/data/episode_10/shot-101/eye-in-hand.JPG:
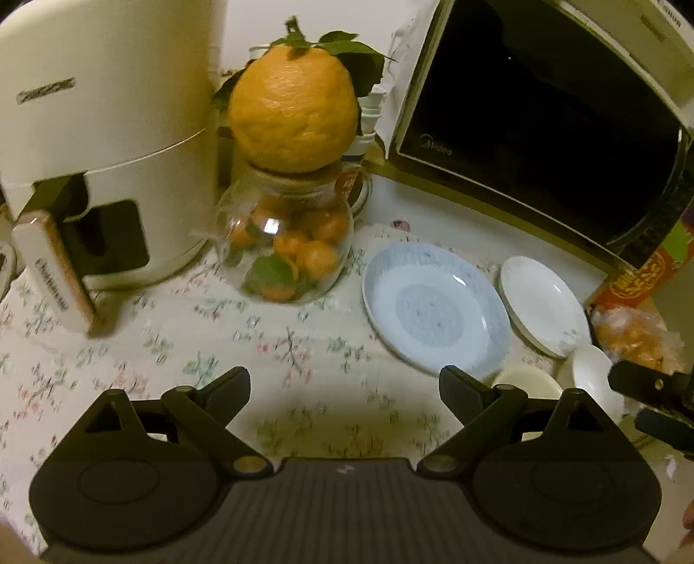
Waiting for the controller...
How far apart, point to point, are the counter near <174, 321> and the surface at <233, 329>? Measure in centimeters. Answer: 5.6 centimeters
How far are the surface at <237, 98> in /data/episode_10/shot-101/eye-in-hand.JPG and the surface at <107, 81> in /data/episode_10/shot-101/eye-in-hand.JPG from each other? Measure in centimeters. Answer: 9.5 centimeters
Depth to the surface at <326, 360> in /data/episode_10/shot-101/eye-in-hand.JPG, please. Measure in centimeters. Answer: 27.6 centimeters
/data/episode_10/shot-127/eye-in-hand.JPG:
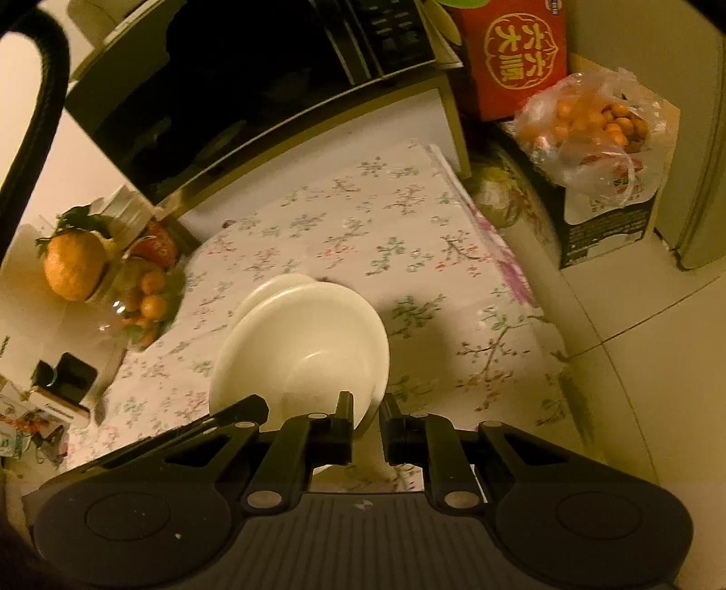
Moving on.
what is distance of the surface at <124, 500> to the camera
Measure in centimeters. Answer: 4.5 centimeters
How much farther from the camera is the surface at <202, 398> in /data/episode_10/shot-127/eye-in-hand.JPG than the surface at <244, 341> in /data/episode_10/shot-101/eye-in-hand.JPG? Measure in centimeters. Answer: 7.9 centimeters
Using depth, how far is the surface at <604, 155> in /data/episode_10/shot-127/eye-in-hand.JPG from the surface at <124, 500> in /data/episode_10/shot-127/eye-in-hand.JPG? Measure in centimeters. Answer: 51.4 centimeters
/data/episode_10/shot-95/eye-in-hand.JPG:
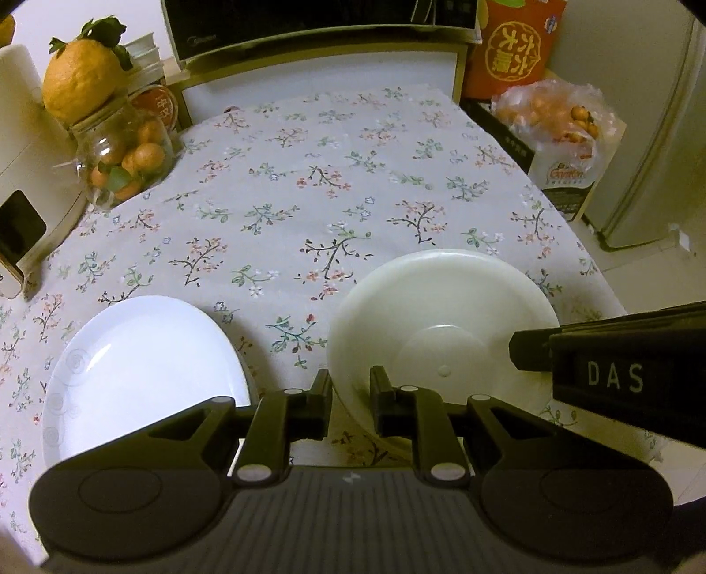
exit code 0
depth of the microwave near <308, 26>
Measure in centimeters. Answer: 32.4 centimeters
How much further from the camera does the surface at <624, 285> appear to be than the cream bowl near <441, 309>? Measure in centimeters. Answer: 42.3 centimeters
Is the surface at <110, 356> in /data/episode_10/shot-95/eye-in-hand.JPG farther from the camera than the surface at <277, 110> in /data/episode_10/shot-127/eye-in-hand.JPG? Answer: no
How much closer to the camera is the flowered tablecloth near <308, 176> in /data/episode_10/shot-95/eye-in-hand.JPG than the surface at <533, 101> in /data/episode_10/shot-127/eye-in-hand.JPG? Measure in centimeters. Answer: 12.7 centimeters
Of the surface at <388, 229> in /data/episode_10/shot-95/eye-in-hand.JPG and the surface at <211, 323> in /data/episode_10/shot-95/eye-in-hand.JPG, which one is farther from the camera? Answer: the surface at <388, 229> in /data/episode_10/shot-95/eye-in-hand.JPG
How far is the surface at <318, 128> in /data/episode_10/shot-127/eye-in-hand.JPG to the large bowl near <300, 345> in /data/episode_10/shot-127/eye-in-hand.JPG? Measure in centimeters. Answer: 36.6 centimeters
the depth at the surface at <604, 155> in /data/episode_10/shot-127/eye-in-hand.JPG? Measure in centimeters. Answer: 31.8 centimeters
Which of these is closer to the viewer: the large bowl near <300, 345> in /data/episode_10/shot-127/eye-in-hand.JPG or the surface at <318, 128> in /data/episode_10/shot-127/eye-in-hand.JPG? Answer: the large bowl near <300, 345> in /data/episode_10/shot-127/eye-in-hand.JPG
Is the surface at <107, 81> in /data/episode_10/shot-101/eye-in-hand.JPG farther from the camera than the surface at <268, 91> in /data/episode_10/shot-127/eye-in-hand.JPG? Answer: no
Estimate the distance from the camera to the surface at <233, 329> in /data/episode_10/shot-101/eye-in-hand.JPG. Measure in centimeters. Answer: 26.7 centimeters
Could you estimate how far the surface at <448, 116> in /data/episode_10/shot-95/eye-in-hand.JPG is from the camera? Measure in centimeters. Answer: 39.6 centimeters
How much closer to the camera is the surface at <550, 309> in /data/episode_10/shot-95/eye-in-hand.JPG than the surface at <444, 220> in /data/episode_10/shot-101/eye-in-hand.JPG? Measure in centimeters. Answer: 29.0 centimeters
